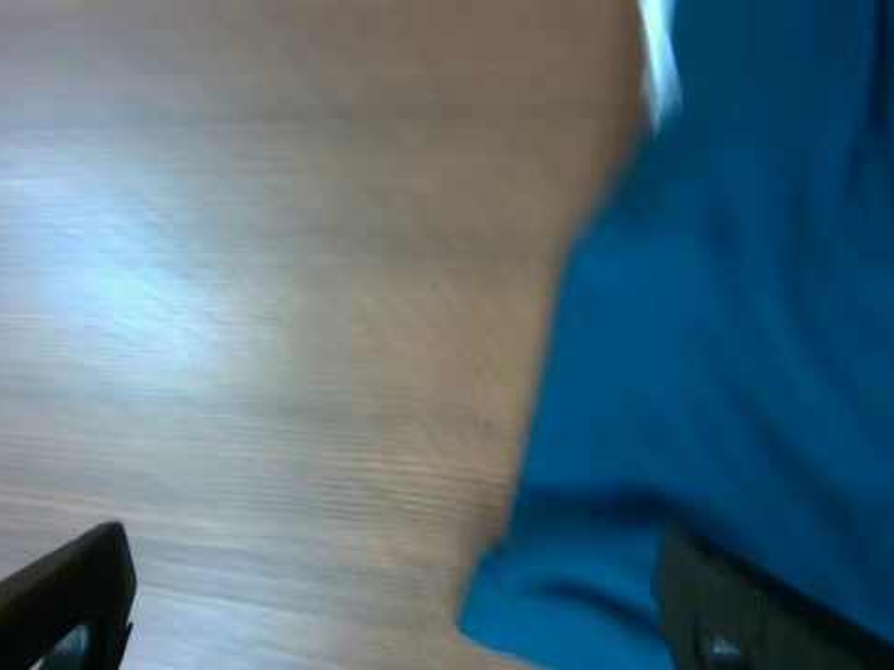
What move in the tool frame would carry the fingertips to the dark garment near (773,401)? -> 0.114 metres to the right, then 0.025 metres down, then 0.090 metres forward
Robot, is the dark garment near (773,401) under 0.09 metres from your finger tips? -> no
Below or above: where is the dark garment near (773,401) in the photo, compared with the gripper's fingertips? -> above
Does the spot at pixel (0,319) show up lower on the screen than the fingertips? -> no
